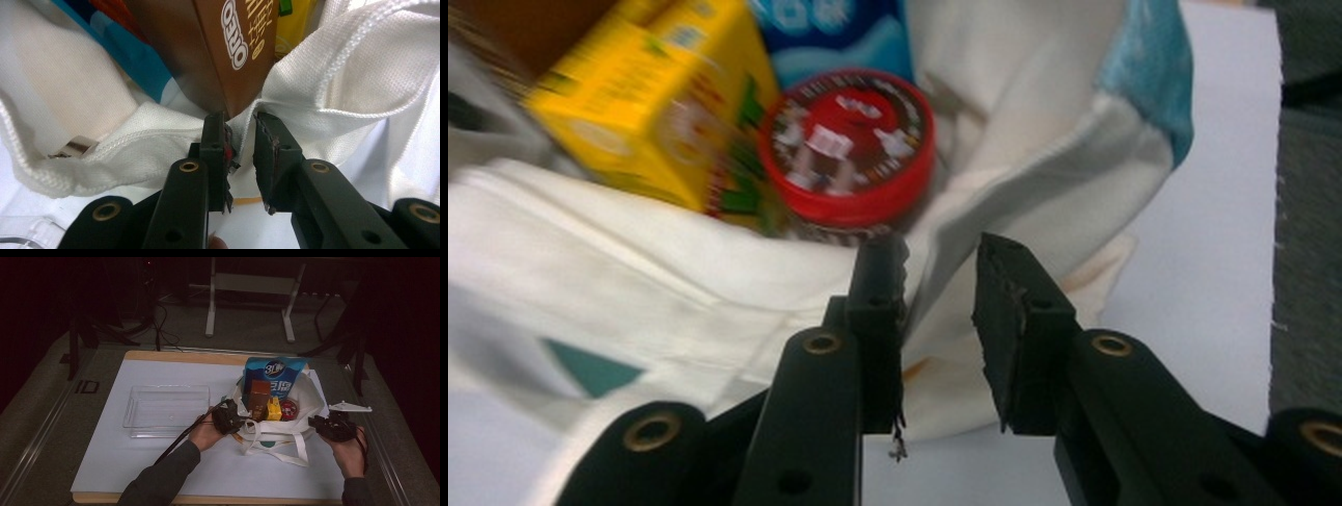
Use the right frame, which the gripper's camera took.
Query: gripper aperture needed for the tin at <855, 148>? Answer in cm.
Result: roughly 6.3 centimetres
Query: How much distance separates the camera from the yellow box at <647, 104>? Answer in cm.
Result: 12.9 centimetres or so.
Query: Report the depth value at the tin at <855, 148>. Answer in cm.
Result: 16.1 centimetres from the camera.
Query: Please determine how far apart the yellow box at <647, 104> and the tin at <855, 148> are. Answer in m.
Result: Approximately 0.065 metres.
